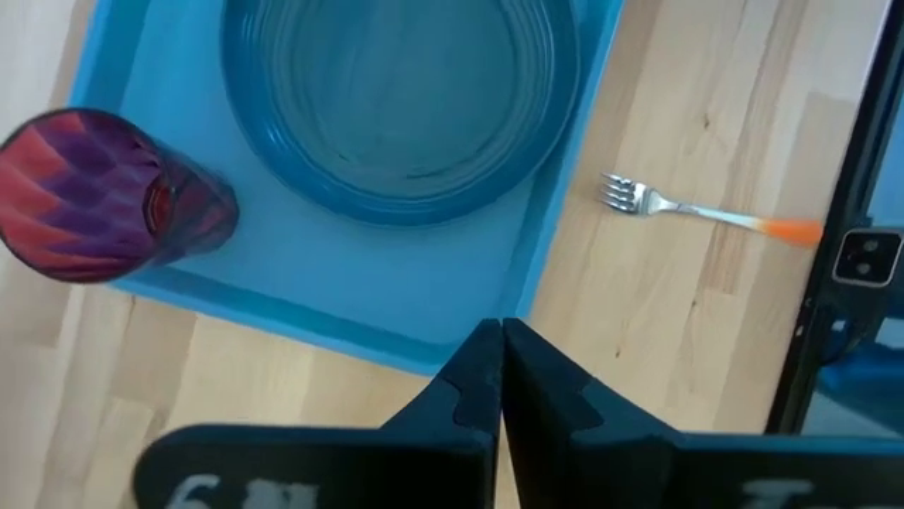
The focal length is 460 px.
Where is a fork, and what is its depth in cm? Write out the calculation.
Location: (626, 195)
Endpoints: (600, 189), (819, 239)
Span in the image = √((819 - 600)² + (239 - 189)²) = 225 px
Actual span ≈ 19.1 cm
Distance from the camera = focal length × actual span / span in the image = 460 × 19.1 / 225 = 39.0 cm
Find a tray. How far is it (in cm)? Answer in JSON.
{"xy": [375, 291], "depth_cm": 35.4}
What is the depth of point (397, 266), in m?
0.35
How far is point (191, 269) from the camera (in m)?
0.34
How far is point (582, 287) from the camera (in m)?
0.37
